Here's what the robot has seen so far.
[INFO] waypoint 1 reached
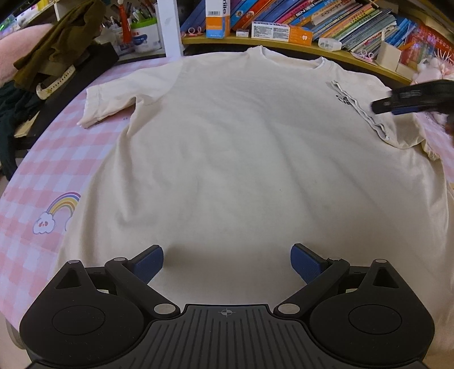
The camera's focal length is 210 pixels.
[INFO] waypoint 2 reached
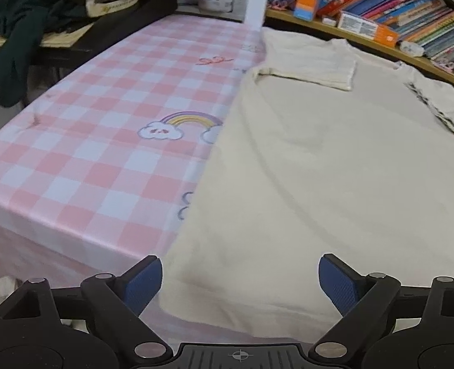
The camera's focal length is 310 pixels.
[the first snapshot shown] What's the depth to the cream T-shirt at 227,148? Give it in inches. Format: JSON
{"value_in": 8.7}
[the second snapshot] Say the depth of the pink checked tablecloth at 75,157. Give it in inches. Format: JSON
{"value_in": 10.8}
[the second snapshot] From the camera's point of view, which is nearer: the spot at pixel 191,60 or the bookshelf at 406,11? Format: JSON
{"value": "spot at pixel 191,60"}
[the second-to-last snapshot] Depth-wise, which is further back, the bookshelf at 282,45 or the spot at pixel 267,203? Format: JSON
{"value": "bookshelf at 282,45"}
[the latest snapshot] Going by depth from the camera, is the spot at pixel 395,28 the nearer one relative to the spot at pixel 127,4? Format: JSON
{"value": false}
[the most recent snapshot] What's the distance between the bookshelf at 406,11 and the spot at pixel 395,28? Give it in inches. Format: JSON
{"value_in": 2.1}
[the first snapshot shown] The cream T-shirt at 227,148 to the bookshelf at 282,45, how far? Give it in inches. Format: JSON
{"value_in": 14.3}
